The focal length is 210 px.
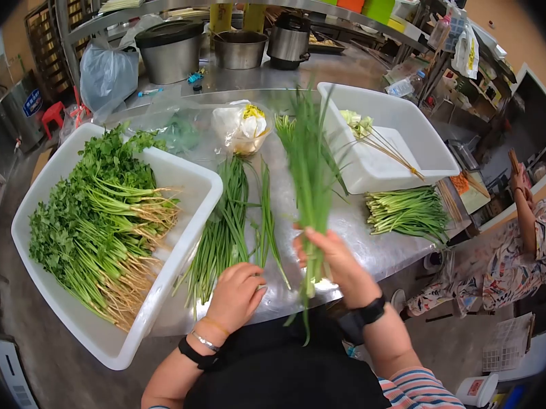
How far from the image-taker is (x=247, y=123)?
1.779ft

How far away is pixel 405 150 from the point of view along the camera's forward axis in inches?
28.63

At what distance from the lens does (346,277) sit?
0.32 metres

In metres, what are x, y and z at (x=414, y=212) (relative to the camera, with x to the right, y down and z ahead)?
(0.429, 0.025, 0.532)

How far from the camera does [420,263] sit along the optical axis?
1.26m

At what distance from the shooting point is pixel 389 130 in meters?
0.78

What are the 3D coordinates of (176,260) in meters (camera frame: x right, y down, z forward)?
(-0.136, 0.079, 0.268)

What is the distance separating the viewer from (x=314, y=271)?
0.34m

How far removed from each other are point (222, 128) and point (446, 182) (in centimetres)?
93.6

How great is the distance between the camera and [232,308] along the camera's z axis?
31.2cm

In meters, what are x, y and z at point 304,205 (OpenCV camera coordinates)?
(0.054, 0.002, 0.356)

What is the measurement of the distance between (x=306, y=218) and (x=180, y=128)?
42.7cm

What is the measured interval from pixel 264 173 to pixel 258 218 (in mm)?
133

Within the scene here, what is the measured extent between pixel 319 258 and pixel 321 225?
5.7 centimetres

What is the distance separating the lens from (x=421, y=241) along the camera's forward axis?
1.756 ft

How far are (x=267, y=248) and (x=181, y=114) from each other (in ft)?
1.42

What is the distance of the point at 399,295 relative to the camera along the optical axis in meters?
1.08

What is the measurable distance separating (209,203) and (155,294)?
0.545ft
